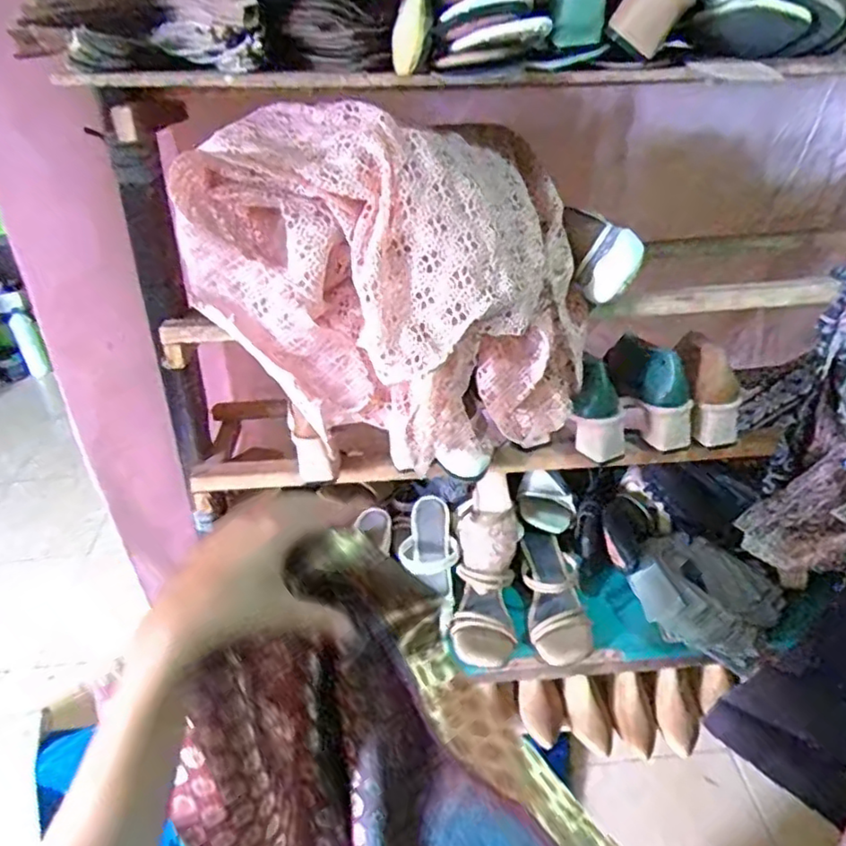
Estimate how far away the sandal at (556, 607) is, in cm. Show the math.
Edges: (543, 533), (566, 666)
Physical size ≈ 19.0 cm
Apparent size = √((566 - 543)² + (666 - 533)²) = 135 px
Focal length ≈ 640 px
Distance from the camera = focal length · physical size / apparent size = 640 · 19.0 / 135 = 90.1 cm
